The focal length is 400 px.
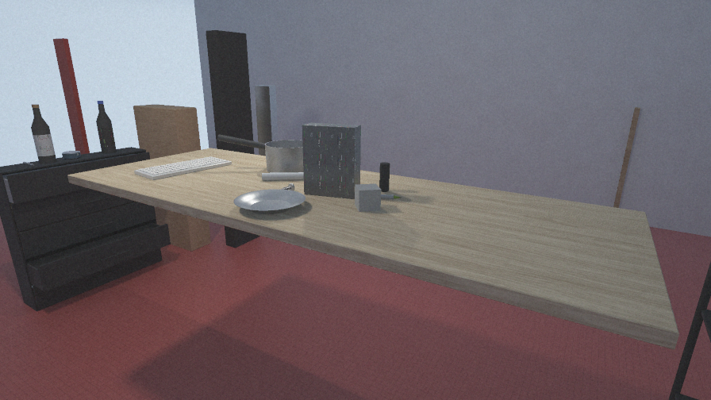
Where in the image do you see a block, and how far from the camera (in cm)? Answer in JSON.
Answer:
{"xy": [367, 198], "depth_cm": 103.4}

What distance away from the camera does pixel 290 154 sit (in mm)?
1374

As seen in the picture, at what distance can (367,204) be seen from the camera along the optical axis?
1039mm

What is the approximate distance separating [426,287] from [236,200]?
5.424 ft

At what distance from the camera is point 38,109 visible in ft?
6.788

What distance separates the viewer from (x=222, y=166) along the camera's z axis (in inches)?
59.47

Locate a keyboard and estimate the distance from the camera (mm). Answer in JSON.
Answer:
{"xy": [182, 167], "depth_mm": 1414}

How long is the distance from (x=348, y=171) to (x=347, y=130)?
0.114m

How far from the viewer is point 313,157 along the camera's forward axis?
3.739 ft

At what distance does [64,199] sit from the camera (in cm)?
217.1

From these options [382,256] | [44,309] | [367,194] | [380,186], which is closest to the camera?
[382,256]

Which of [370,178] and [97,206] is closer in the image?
[370,178]

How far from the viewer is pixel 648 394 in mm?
1646

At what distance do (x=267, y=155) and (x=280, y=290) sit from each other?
1198mm

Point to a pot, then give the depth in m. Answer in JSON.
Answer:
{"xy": [275, 155], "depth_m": 1.382}

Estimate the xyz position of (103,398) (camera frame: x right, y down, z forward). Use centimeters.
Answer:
(-99.3, 78.3, 159.5)

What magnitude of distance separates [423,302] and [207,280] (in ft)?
4.314

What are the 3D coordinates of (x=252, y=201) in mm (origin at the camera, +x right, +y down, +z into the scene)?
(-277, 5, 1090)

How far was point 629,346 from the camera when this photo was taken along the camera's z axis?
193.1cm

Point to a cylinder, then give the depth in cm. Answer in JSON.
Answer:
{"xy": [384, 176], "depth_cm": 119.8}

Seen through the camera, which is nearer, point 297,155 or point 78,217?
point 297,155
